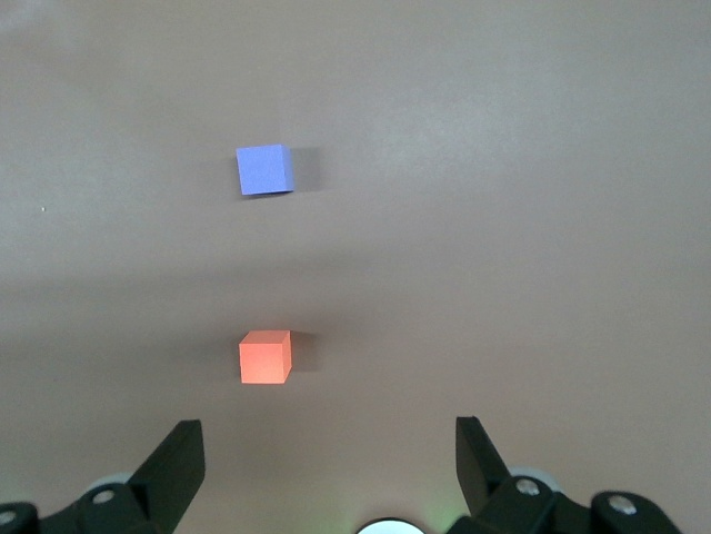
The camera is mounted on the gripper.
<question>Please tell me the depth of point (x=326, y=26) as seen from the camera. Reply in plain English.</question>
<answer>Point (x=326, y=26) has a depth from the camera of 22.8 inches.</answer>
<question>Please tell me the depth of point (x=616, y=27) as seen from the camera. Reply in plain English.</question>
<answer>Point (x=616, y=27) has a depth from the camera of 22.3 inches.</answer>
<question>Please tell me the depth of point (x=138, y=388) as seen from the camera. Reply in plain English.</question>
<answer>Point (x=138, y=388) has a depth from the camera of 27.4 inches.</answer>
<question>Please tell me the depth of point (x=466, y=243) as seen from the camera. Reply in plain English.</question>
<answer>Point (x=466, y=243) has a depth from the camera of 24.8 inches.</answer>
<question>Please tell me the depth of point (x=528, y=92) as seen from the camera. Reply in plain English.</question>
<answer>Point (x=528, y=92) has a depth from the camera of 23.1 inches.</answer>
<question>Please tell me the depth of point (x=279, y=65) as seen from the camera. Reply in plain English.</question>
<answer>Point (x=279, y=65) has a depth from the camera of 23.3 inches.</answer>
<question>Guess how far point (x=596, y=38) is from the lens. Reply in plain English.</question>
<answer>The camera is separated from point (x=596, y=38) by 22.4 inches.</answer>
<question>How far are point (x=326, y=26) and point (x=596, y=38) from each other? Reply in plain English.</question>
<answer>The actual distance between point (x=326, y=26) and point (x=596, y=38) is close to 14.3 inches.</answer>
